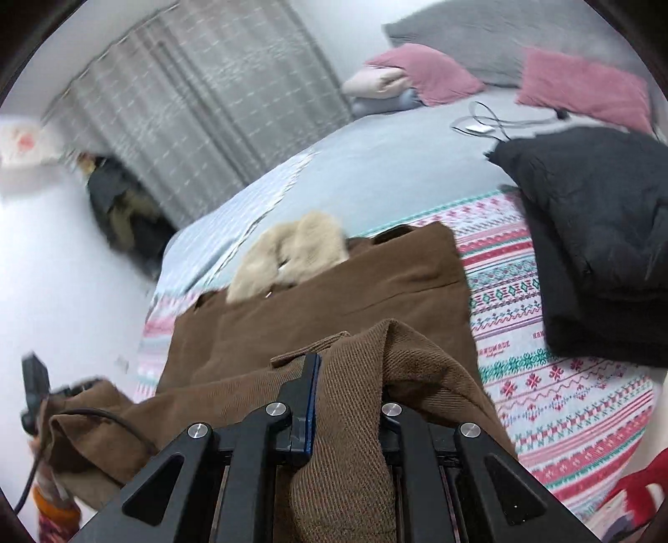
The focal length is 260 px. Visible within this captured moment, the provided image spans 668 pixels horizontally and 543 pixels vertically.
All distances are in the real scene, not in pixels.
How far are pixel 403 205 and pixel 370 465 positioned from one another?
49.0 centimetres

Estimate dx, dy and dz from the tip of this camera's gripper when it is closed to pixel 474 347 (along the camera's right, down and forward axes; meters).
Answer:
(0.142, 0.021, 0.100)

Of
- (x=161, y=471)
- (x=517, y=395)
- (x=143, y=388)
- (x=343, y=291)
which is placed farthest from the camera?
(x=143, y=388)

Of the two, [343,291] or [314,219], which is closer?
[343,291]

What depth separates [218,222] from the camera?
1.056 meters

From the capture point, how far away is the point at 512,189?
1.189 feet

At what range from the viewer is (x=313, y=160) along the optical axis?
1.066m

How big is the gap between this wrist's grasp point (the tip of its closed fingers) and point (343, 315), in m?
0.186

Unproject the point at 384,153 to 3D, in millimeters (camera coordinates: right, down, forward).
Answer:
(168, -448, 749)

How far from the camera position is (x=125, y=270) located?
4.637ft

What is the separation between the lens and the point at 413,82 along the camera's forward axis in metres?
1.044

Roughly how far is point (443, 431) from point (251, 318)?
0.358 m

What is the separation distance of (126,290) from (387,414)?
194.9 centimetres

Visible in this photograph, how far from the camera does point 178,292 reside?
2.267 ft

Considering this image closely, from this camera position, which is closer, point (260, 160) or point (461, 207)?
point (461, 207)

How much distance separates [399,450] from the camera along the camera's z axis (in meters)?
0.063

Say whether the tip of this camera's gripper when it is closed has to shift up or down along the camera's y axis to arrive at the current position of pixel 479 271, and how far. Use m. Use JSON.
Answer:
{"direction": "up", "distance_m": 0.060}

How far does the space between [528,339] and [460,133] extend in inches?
28.80

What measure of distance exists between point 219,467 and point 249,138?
232.0 cm

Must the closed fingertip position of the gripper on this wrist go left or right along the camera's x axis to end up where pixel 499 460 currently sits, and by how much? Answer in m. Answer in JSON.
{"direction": "right", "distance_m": 0.045}

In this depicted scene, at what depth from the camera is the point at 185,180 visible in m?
1.703

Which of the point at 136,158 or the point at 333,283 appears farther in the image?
the point at 136,158

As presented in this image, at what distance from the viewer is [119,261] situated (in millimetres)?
1375

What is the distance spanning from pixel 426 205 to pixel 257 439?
1.564ft

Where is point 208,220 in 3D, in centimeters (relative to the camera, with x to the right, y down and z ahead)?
(-65.3, -36.4, 119.4)

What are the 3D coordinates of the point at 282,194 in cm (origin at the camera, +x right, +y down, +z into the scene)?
(-18.6, -35.2, 88.5)

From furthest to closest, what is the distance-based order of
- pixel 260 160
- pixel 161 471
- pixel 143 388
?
pixel 260 160 → pixel 143 388 → pixel 161 471
